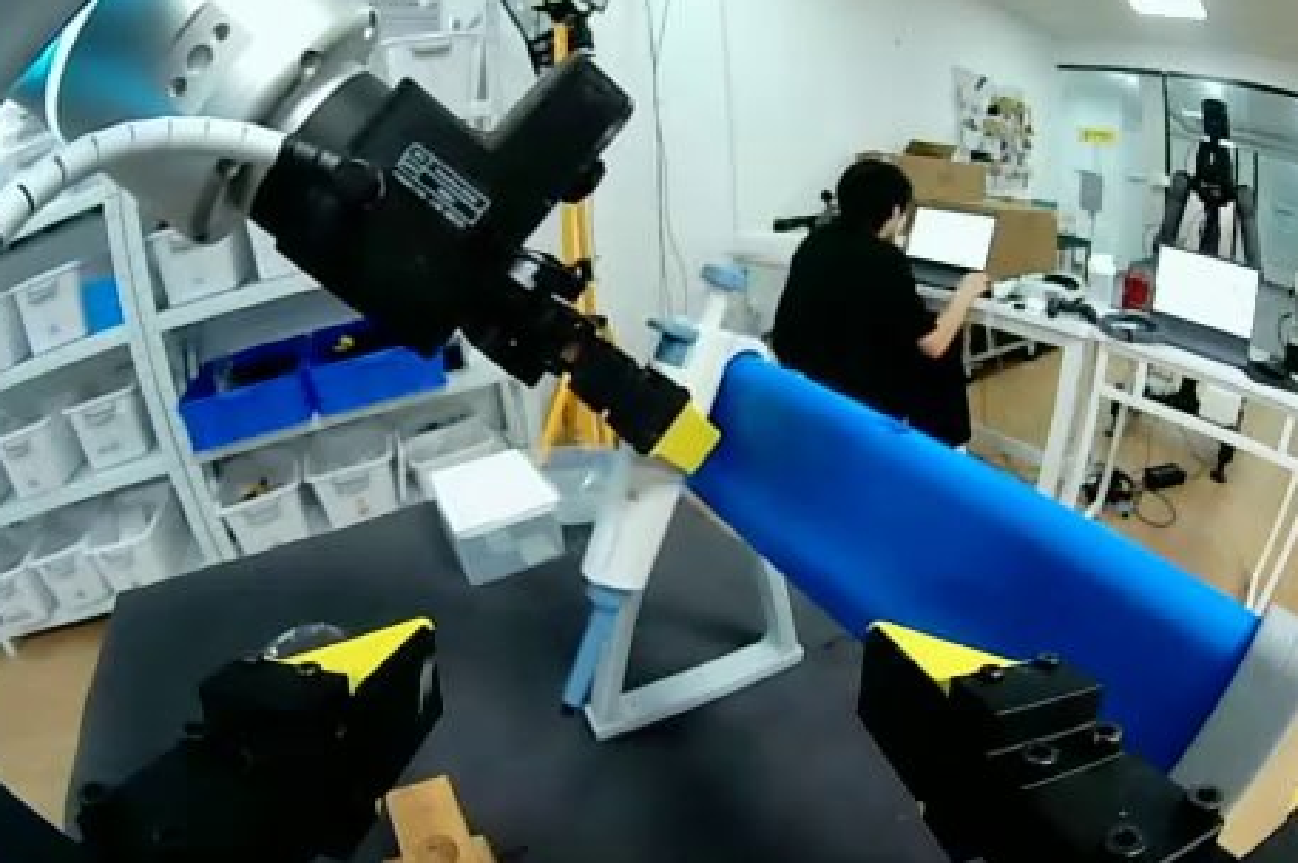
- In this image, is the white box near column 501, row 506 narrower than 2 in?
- no
